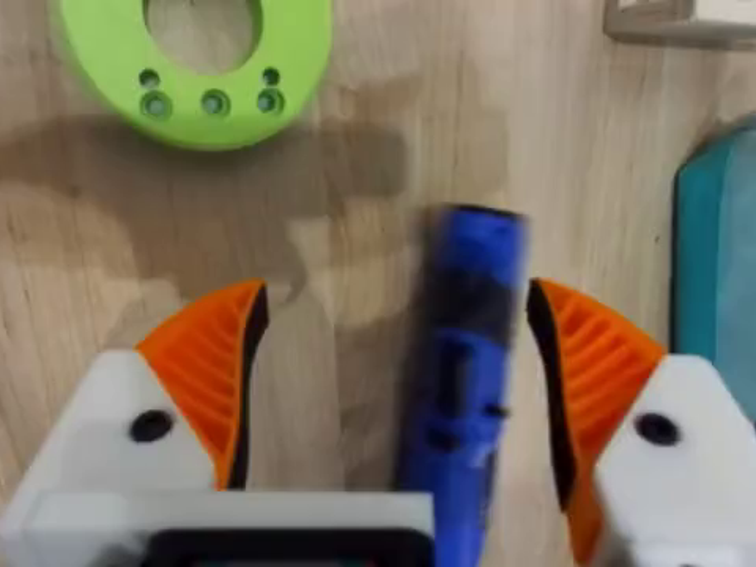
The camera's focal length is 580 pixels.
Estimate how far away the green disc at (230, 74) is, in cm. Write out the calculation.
True size: about 7.7 cm
Edge pixels: (85, 74), (320, 74)
Size in pixels = 320 - 85 = 235 px
Depth = focal length * true size / size in pixels = 580 * 7.7 / 235 = 19.0 cm
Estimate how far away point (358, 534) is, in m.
0.112
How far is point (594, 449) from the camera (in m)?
0.141
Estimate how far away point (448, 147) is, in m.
0.261
